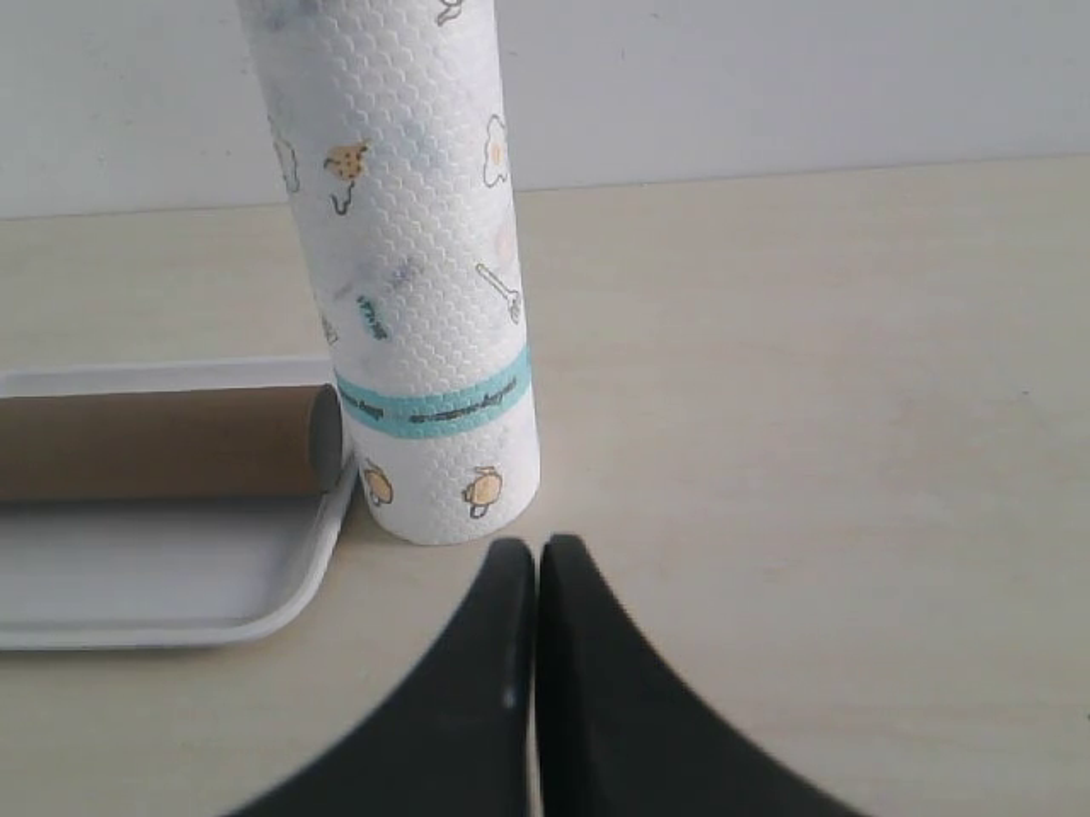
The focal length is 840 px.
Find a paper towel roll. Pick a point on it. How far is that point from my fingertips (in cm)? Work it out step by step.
Where the fingertips would meet: at (538, 597), depth ≈ 12.0 cm
Paper towel roll: at (384, 94), depth ≈ 25.8 cm
Ahead = object depth - fingertip depth = 25.8 - 12.0 = 13.8 cm
Right of the fingertips ≈ -4.8 cm
Down from the fingertips ≈ -11.8 cm
Distance = √(ahead² + right² + down²) = √(13.8² + (-4.8)² + (-11.8)²) = 18.8 cm
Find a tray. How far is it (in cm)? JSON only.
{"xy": [96, 574], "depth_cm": 36.9}
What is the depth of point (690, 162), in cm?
65.8
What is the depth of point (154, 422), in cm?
37.6
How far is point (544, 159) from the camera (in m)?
0.664
